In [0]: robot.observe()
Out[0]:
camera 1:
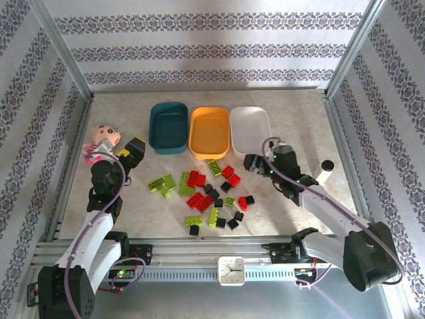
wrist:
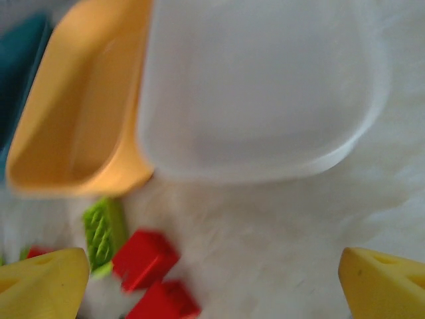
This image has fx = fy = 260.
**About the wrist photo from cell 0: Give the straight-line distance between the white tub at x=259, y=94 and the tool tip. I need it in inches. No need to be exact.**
7 in

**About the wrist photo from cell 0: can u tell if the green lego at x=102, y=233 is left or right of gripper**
left

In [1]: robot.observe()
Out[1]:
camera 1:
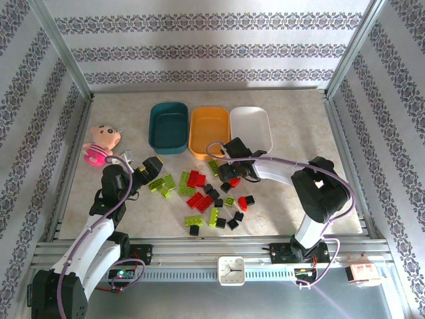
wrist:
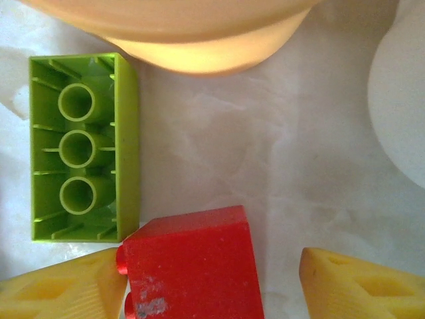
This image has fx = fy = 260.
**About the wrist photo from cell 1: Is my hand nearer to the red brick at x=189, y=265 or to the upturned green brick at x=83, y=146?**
the red brick

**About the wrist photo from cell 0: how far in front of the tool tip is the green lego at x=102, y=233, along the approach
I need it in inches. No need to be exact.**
5 in

